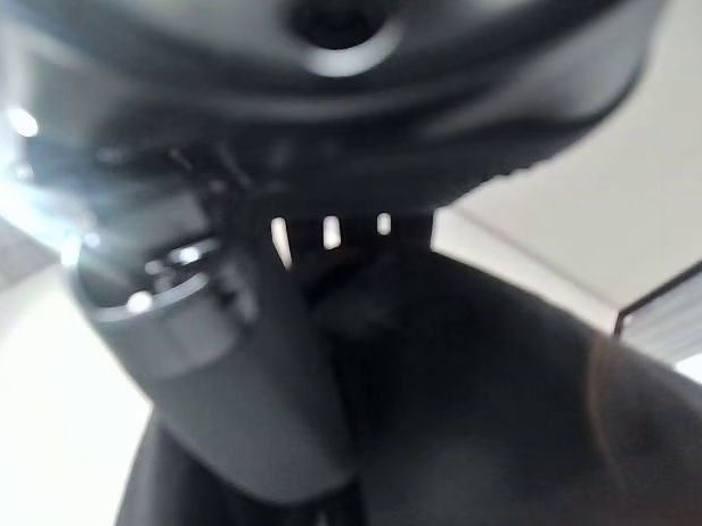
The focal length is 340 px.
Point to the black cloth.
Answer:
[468,401]

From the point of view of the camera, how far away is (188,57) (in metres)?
0.05

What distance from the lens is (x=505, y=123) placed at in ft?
0.23

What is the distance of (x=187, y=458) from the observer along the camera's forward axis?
10.4cm

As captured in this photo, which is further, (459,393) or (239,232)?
(459,393)

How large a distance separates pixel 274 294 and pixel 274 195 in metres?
0.02

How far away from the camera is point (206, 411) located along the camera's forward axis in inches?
3.12

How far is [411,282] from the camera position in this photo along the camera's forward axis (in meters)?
0.14

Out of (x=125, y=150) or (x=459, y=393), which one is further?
(x=459, y=393)

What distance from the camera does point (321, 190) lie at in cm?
7.7

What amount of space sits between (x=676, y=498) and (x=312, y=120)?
0.427 ft

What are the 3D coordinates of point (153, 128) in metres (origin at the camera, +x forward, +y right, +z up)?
(0.062, -0.035, 0.024)

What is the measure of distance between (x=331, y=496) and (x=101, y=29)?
0.12 meters

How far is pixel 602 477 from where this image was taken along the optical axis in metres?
0.09

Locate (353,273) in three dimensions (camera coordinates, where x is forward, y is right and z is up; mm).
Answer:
(139, 1, -4)

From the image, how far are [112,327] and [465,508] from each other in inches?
3.90

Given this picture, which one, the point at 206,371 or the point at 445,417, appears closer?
the point at 206,371

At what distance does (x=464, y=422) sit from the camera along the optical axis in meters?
0.10
